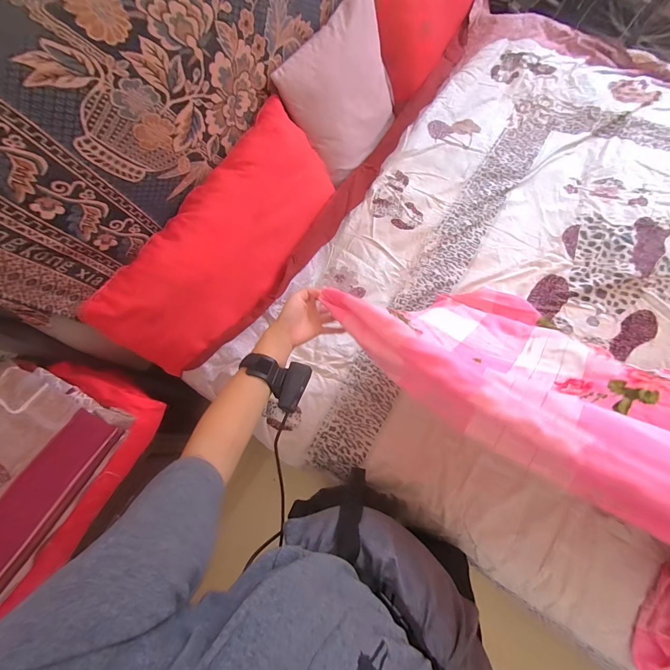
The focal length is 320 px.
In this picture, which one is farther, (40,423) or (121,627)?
(40,423)

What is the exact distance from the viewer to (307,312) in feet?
1.75

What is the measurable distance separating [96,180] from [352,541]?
0.72 meters

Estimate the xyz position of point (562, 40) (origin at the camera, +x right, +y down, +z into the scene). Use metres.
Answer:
(0.850, -1.099, 1.201)

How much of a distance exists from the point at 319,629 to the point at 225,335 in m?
0.68

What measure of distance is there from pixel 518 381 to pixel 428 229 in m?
0.66

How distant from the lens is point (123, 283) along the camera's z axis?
0.65m

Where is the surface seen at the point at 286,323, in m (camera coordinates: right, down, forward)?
(-0.074, -0.017, 0.492)

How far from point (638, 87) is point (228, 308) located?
1573 millimetres

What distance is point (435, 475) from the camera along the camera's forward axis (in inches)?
29.69

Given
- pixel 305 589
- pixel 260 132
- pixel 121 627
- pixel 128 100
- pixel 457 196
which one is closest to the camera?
pixel 121 627

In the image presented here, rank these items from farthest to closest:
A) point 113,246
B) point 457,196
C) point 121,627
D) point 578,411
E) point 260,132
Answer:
point 457,196, point 260,132, point 113,246, point 578,411, point 121,627

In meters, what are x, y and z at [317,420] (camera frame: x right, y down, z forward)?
(-0.045, 0.222, 0.836)

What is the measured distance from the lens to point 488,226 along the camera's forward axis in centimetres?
97.6

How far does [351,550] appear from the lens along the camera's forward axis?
14.25 inches

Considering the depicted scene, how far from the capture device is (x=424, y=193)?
101.2cm

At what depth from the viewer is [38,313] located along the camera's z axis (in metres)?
0.59

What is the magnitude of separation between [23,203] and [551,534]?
1197mm

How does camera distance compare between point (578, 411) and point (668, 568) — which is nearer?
point (578, 411)

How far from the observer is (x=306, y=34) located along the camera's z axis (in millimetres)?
843

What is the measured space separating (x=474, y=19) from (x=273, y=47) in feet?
3.18

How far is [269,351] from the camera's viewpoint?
1.582 ft

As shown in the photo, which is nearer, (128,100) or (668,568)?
(128,100)
